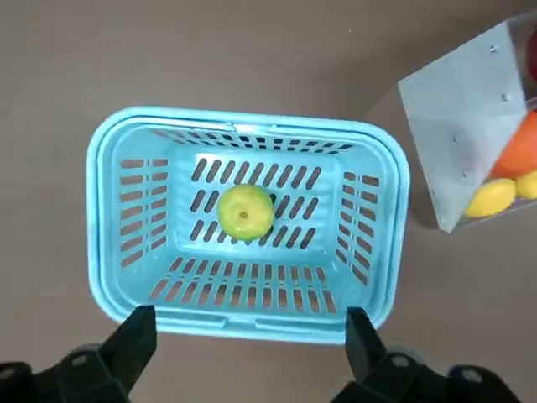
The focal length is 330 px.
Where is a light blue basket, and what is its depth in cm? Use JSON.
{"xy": [334, 175], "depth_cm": 49.5}
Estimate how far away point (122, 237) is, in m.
0.37
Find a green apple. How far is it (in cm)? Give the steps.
Location: (245, 206)
Edges: (237, 185), (254, 239)
Span in pixels = sqrt((254 - 237)^2 + (239 - 185)^2) = 57 px
Physical span ≈ 7.7 cm
Depth = focal length * physical span / span in pixels = 330 * 7.7 / 57 = 44.6 cm
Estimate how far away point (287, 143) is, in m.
0.39
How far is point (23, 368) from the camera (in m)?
0.10
